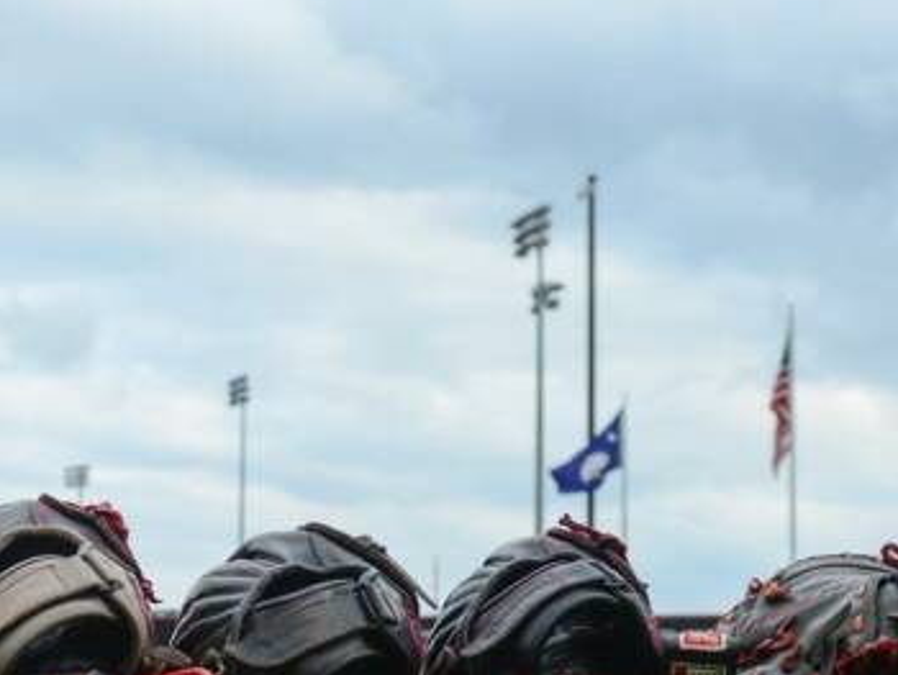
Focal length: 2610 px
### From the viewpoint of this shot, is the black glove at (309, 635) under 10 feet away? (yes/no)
Yes.

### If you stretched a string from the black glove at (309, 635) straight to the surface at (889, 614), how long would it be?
The distance of the black glove at (309, 635) from the surface at (889, 614) is about 1.2 feet.

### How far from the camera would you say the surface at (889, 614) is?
Judging by eye, the surface at (889, 614) is 5.5 feet from the camera.

